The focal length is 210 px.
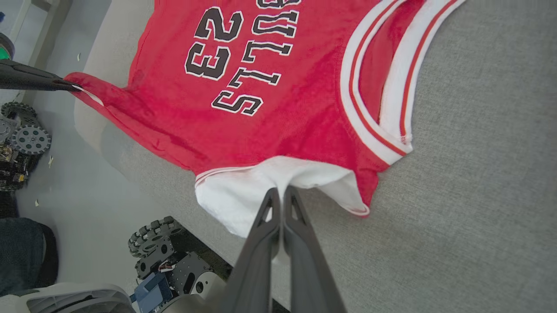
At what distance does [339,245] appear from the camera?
6.68 inches

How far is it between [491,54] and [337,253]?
7.33 inches

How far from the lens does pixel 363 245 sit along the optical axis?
16.2 centimetres

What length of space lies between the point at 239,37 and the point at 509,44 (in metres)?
0.25

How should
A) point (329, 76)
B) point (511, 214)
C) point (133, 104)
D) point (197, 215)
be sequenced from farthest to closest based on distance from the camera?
point (133, 104) > point (197, 215) > point (329, 76) > point (511, 214)

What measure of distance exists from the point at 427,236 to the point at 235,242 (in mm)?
164

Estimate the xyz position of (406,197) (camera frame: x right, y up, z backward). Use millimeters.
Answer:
(93, -31, -153)

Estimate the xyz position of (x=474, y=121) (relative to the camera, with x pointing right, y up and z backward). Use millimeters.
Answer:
(136, 24, -143)

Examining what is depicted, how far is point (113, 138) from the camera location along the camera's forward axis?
1.162 feet

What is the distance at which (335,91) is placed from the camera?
0.19 m

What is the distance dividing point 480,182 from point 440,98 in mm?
64

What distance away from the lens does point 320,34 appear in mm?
206

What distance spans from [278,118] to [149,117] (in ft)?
0.65

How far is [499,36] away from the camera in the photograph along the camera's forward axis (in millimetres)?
147

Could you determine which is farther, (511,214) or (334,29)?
(334,29)

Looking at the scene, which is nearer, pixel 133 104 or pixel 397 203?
pixel 397 203

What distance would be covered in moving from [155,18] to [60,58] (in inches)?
76.85

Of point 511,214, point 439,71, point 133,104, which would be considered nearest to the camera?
point 511,214

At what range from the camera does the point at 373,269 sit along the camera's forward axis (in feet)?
0.52

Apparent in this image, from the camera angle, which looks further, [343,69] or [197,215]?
[197,215]

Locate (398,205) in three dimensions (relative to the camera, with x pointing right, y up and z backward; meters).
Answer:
(0.088, -0.037, -0.155)

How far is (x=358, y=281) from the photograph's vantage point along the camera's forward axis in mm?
161

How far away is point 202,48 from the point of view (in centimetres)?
27.7
